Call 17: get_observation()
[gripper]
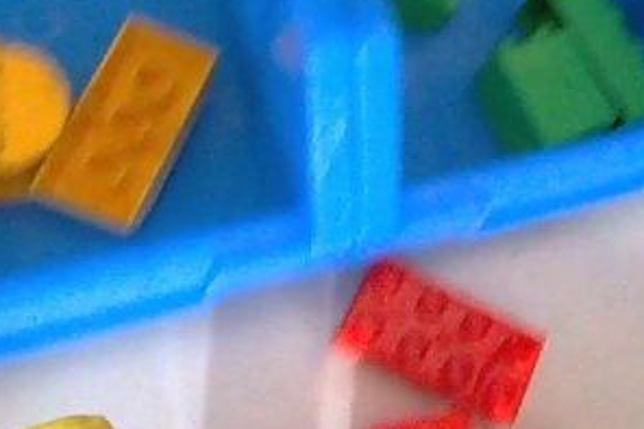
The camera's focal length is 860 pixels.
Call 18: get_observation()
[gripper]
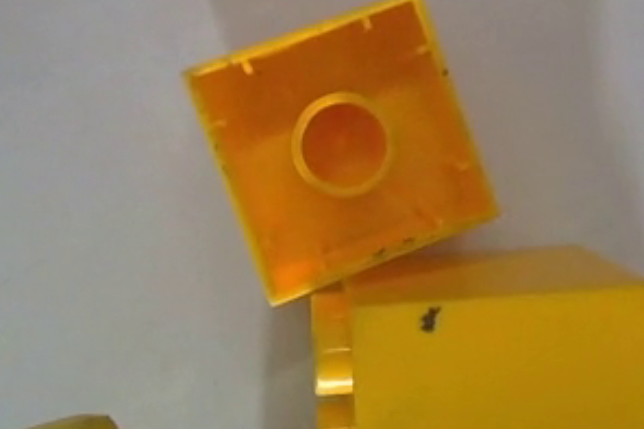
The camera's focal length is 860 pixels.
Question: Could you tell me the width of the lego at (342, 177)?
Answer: 1.2 inches

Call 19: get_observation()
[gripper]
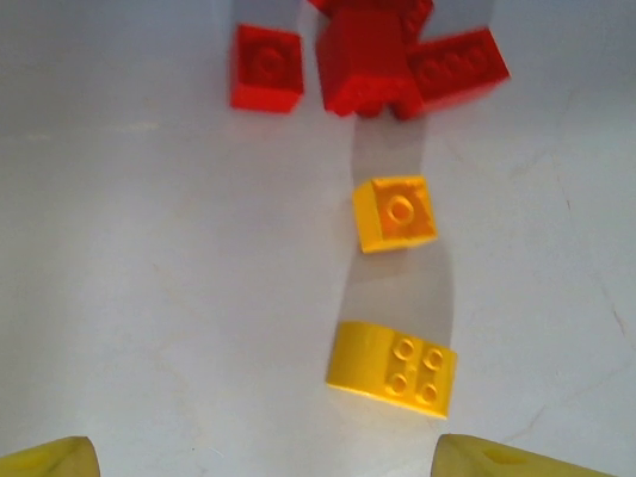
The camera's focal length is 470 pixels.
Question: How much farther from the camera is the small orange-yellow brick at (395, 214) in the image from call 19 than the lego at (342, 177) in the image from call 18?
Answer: 4.3 inches

